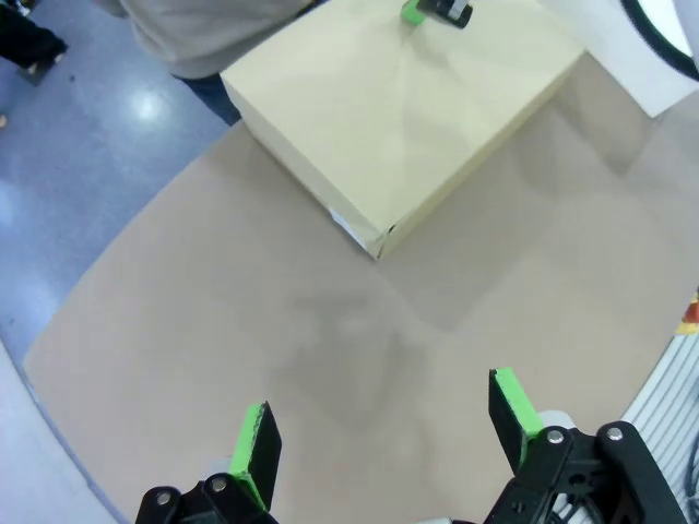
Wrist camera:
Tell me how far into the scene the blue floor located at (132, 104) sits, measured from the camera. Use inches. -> 52.8
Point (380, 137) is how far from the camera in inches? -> 12.5
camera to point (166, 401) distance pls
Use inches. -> 15.7
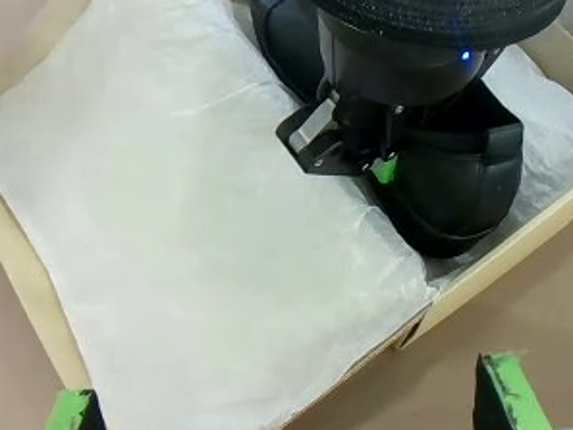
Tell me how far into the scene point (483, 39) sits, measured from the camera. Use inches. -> 8.2
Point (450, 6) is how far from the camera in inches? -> 8.1
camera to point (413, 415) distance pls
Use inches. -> 17.5
